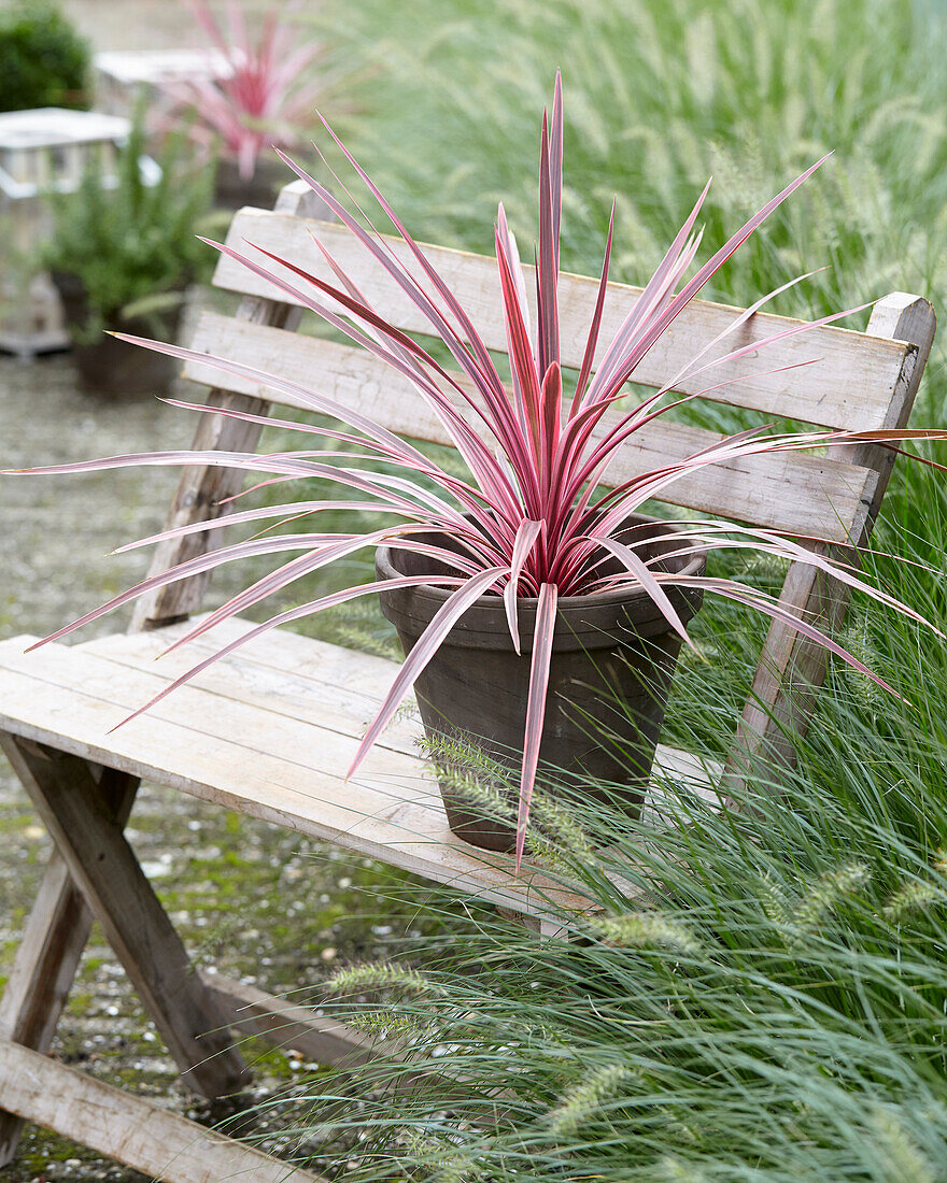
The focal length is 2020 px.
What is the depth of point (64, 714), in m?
1.680
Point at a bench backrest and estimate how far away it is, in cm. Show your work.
Pixel: (717, 489)
Endpoints: (196, 347), (900, 425)
Apparent size = sqrt((900 - 196)^2 + (425 - 347)^2) = 708 px
True size ≈ 59.0 cm
Depth = focal length * true size / apparent size = 2020 * 59.0 / 708 = 168.3 cm
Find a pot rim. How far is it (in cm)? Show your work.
Pixel: (563, 601)
Endpoints: (382, 578), (700, 572)
Apparent size = sqrt((700 - 382)^2 + (578 - 572)^2) = 318 px
True size ≈ 23.2 cm
Depth = focal length * true size / apparent size = 2020 * 23.2 / 318 = 147.4 cm
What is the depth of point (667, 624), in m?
1.512
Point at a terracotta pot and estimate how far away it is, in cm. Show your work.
Pixel: (577, 681)
Endpoints: (415, 685), (672, 675)
Apparent size = sqrt((672 - 415)^2 + (685 - 675)^2) = 257 px
True size ≈ 19.1 cm
Depth = focal length * true size / apparent size = 2020 * 19.1 / 257 = 150.1 cm
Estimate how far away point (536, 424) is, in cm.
152.0
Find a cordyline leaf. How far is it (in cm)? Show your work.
Pixel: (272, 625)
Endpoints: (109, 729), (457, 580)
Apparent size = sqrt((457 - 109)^2 + (729 - 580)^2) = 379 px
True size ≈ 27.5 cm
Depth = focal length * true size / apparent size = 2020 * 27.5 / 379 = 146.6 cm
